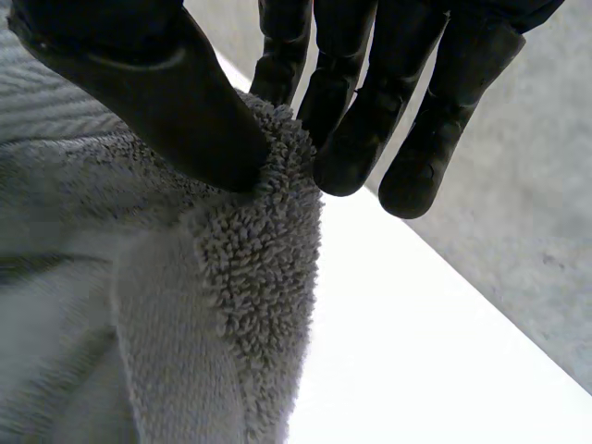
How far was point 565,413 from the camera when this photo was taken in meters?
0.446

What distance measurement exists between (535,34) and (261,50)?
0.456m

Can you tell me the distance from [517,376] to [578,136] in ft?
1.058

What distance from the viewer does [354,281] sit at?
16.33 inches

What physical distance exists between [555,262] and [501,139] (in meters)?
0.193

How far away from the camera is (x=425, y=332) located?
416 mm

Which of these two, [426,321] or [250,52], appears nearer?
[426,321]

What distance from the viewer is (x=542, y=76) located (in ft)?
1.599

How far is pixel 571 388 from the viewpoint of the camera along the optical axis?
50.4 cm

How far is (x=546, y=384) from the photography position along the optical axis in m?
0.472

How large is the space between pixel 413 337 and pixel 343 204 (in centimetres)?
20.6

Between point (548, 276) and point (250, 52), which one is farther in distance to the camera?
point (250, 52)

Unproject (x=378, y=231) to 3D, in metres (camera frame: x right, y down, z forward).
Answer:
(0.124, 0.018, 0.525)

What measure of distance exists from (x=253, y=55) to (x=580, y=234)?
62.9cm

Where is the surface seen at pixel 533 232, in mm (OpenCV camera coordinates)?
(350, 20, 526)

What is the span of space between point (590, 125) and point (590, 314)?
0.262m

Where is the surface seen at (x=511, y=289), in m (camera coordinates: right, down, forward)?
(0.336, 0.109, 0.555)

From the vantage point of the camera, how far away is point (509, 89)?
1.673 feet

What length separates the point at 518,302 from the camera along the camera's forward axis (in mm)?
553

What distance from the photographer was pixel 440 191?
0.584m
